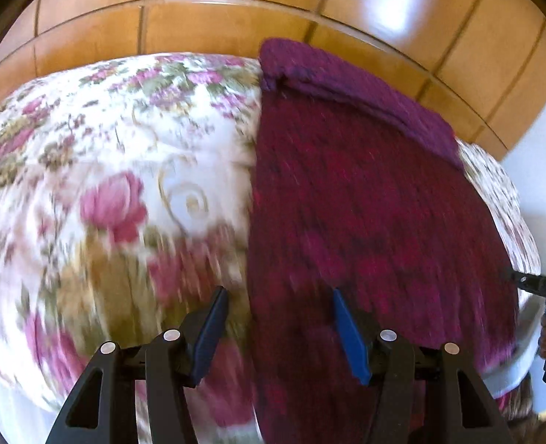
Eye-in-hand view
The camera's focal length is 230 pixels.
Depth estimate for pixel 443,191, please. (in m) Leave out the unit.
0.248
If you measured from the camera, would pixel 221,140 or pixel 259,233 be closer?
pixel 259,233
Estimate, in the real 3D scene, the distance from pixel 251,366 to pixel 310,81. (in m) Leave out the unit.
0.311
Is pixel 310,81 located more distant from the camera compared to pixel 144,321? Return a boolean.
True
How far is it from pixel 144,321 over to pixel 259,233 in m? Leave out the unit.
0.089
Pixel 251,366 or pixel 183,74, farther from camera?
pixel 183,74
Estimate the distance that separates pixel 443,191 and pixel 221,140. (in m) Leave out the unit.
0.286
